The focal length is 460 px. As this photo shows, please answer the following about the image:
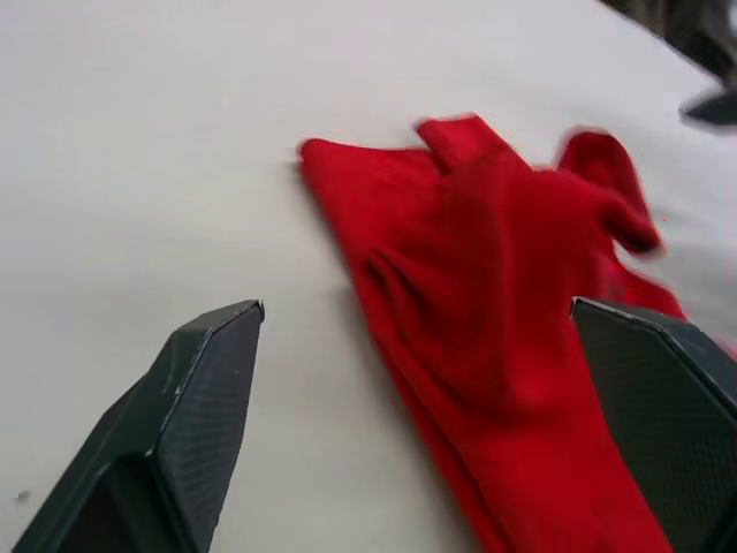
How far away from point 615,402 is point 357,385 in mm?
88

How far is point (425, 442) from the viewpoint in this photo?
14.8cm

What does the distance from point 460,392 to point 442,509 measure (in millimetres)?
37

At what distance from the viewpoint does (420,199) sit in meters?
0.220

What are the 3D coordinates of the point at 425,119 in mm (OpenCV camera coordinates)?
(34, -95, 275)

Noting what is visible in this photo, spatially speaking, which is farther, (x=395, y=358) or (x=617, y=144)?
(x=617, y=144)

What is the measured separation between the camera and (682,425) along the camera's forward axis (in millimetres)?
66

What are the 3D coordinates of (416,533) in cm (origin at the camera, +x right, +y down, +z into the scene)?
(1.4, 7.5, 13.1)

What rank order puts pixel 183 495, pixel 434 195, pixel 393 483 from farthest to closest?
1. pixel 434 195
2. pixel 393 483
3. pixel 183 495

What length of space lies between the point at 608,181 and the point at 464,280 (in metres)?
0.134

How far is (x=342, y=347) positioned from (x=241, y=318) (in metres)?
0.079

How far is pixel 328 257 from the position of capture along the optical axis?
7.44 inches

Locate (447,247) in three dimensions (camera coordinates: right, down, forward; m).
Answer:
(0.028, -0.010, 0.161)

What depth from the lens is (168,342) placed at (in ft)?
0.235

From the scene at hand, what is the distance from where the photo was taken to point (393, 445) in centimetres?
14.5

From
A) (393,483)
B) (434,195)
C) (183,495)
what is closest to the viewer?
(183,495)

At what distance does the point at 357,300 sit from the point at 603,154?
0.158 m

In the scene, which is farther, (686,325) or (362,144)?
(362,144)

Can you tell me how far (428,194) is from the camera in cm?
22.2

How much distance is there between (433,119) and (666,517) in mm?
247

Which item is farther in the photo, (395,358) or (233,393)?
(395,358)

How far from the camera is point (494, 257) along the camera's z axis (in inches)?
5.47

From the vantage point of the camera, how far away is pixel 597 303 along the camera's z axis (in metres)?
0.091
